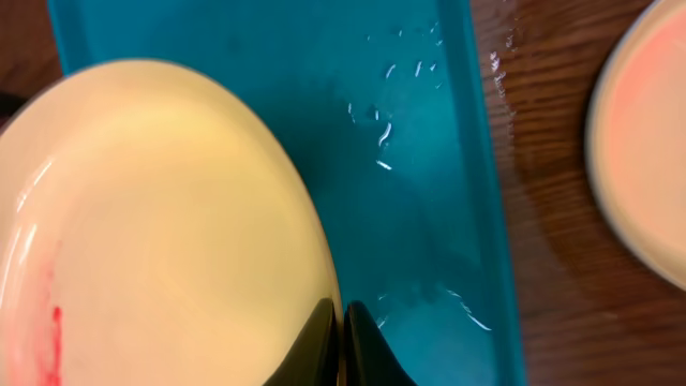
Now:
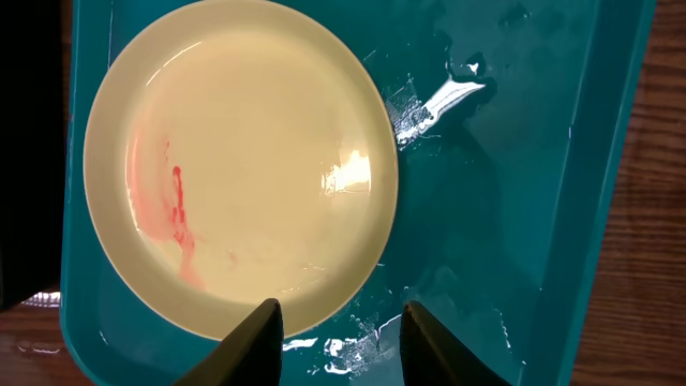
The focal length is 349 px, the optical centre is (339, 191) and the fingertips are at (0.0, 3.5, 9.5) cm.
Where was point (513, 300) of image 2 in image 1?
[464, 283]
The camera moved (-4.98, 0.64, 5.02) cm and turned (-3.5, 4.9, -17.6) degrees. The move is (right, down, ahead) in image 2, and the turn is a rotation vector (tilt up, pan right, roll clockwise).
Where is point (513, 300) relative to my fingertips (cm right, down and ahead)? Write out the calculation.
Same point in image 1: (464, 283)
Lens distortion: small
With the camera's turn undone = (464, 283) rotated by (3.5, -4.9, 17.6) degrees = (401, 287)
Disparity in x = 401 - 513 = -112 px
Pixels from centre = 401 - 339 = 62 px
Depth = (focal length * move right - pixels from centre * move ahead) / disparity = (349 * (-4.98) - 62 * 5.02) / (-112) = (-1738.02 - 311.24) / (-112) = -2049.26 / (-112) = 18.3 cm
Right of the camera = (x - centre x) * depth / focal length = (513 - 339) * 18.3 / 349 = 9.1 cm
Down from the camera = (y - centre y) * depth / focal length = (300 - 191) * 18.3 / 349 = 5.7 cm
From the fingertips = (right, down, depth) - fingertips = (9.1, 5.7, 18.3) - (0.0, 3.5, 9.5) = (9.1, 2.2, 8.8) cm
Is that point where the fingertips would close? no
